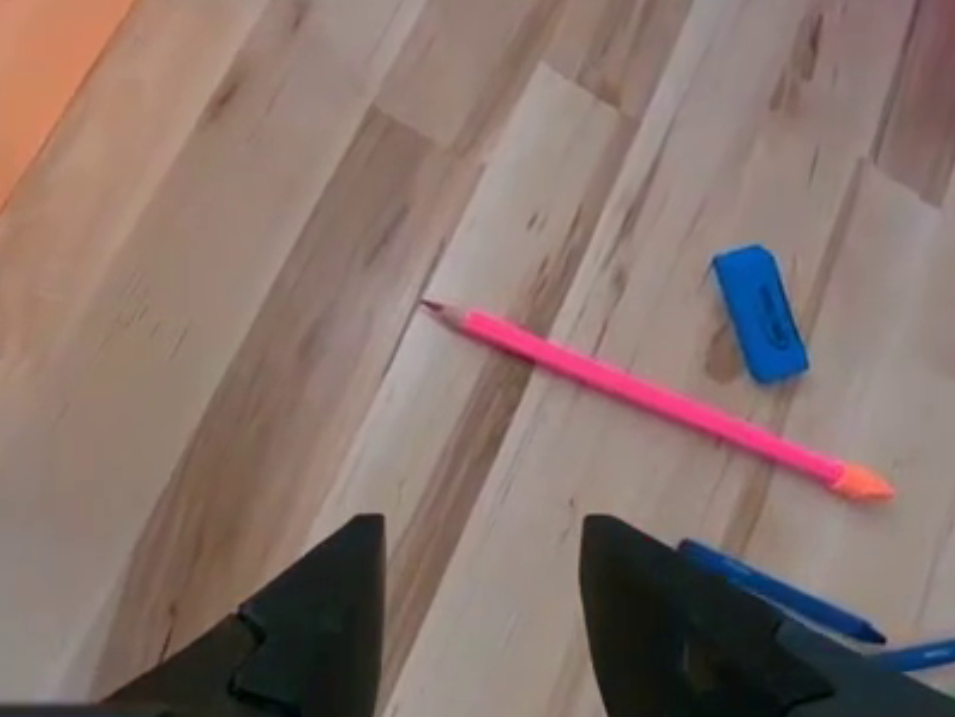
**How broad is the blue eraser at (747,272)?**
0.9 inches.

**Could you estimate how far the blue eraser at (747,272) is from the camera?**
11.2 inches.

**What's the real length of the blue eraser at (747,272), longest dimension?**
1.9 inches.

